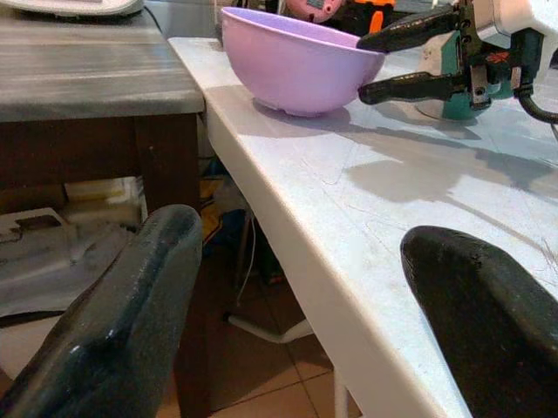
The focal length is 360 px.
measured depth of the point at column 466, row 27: 250 millimeters
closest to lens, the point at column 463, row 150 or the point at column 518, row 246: the point at column 518, row 246
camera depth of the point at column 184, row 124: 354 millimeters
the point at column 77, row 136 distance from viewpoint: 326 millimeters
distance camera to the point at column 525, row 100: 242 millimeters
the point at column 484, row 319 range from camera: 69 millimeters
